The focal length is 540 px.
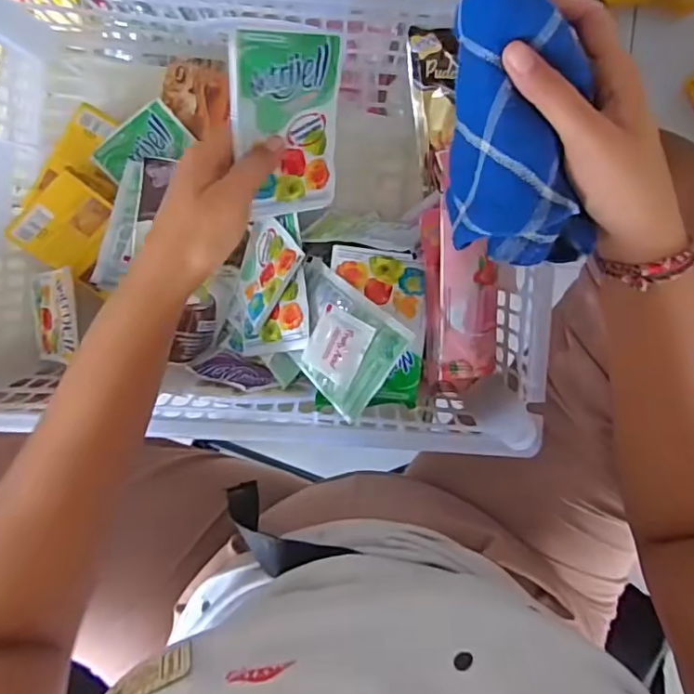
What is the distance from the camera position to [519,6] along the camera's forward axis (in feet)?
0.720

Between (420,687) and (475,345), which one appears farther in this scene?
(475,345)

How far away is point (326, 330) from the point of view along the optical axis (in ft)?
1.352

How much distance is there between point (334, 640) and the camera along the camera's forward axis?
27.1 centimetres

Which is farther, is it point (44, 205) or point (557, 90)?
point (44, 205)

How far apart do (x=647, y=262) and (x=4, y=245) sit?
1.558 ft

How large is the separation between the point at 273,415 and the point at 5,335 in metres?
0.267

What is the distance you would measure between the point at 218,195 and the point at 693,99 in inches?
28.13

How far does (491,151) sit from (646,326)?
0.132 metres

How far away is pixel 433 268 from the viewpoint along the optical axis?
1.308 ft

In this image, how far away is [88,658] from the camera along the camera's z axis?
43.9 cm

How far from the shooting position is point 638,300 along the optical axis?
0.291 metres

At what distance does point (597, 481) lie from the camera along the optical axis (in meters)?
0.392

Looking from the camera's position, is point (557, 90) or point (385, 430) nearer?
point (557, 90)

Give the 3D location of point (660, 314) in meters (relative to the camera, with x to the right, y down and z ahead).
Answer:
(0.168, -0.020, 0.283)

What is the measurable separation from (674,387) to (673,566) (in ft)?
0.367

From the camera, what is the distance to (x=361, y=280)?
1.372ft

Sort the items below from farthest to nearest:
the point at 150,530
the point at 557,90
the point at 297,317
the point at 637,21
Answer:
the point at 637,21 > the point at 150,530 > the point at 297,317 > the point at 557,90

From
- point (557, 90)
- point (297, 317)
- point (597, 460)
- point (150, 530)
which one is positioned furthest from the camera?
point (150, 530)

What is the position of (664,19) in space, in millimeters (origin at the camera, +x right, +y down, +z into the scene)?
(441, -455, 660)

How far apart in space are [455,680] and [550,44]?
27.7 centimetres

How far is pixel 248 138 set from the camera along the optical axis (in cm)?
31.4

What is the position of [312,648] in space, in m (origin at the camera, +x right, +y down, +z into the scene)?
(-0.014, 0.128, 0.265)
